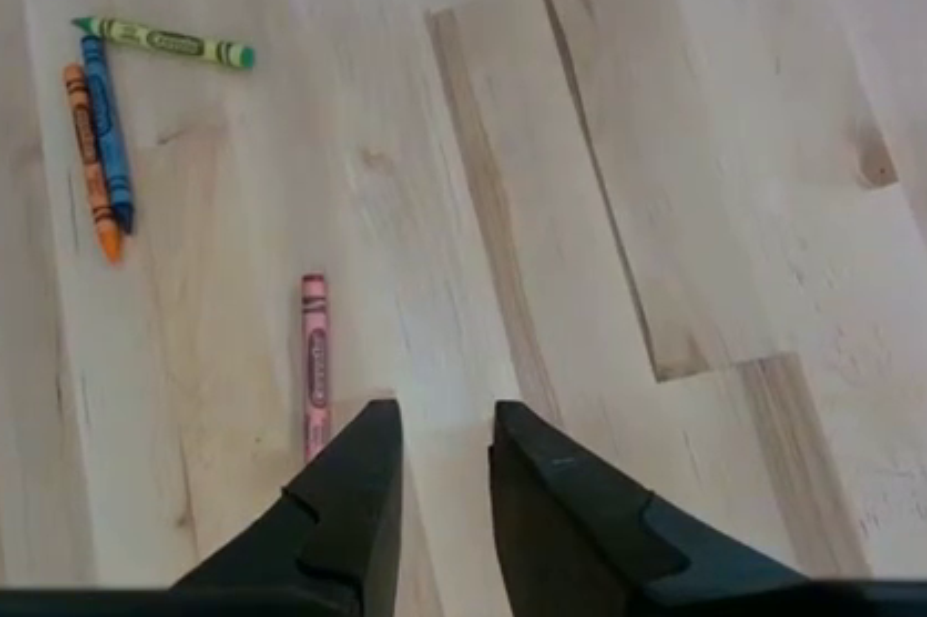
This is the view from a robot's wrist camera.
As seen in the frame, on which horizontal side of the fingertips is the orange crayon located at (107, 225)?
left

If the camera stays put, does the yellow-green crayon located at (225, 54) need to go right or left to end up horizontally centred?
right

Would the red crayon located at (313, 282) need to be nudged right or left to be horizontally centred in the image?
right

For moving the red crayon located at (313, 282) to the yellow-green crayon located at (225, 54), state the direction in the image: up or down.
up

In the photo, compared with the yellow-green crayon located at (225, 54), is the orange crayon located at (107, 225) down or up?
down

